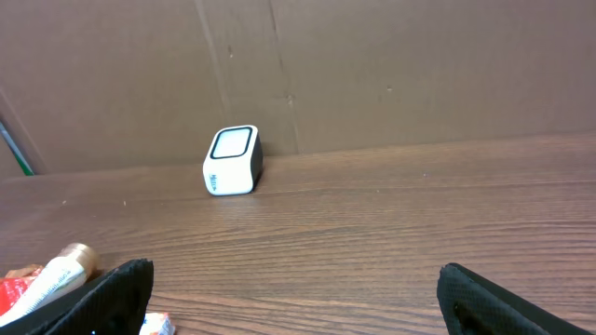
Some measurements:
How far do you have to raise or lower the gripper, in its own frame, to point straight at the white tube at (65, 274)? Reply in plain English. In the gripper's own frame, the vertical correction needed to align with the white tube at (65, 274) is 7.6 inches down.
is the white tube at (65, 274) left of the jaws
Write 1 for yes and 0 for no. 1
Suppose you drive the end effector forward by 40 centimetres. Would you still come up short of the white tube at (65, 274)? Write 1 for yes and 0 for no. 0
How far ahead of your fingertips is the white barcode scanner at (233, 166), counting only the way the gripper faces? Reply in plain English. Only counting the approach direction, the white barcode scanner at (233, 166) is forward of the fingertip plane by 15.7 inches.
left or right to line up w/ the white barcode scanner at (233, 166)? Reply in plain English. Measured against the claw, the white barcode scanner at (233, 166) lies left.
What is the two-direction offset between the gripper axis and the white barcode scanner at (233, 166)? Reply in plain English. To line the gripper up with the white barcode scanner at (233, 166) in its own frame, it should move 4.3 inches left and 5.7 inches down.
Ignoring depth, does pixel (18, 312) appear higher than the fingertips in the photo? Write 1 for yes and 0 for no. 0.
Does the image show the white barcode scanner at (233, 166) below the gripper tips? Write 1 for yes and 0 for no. 0.
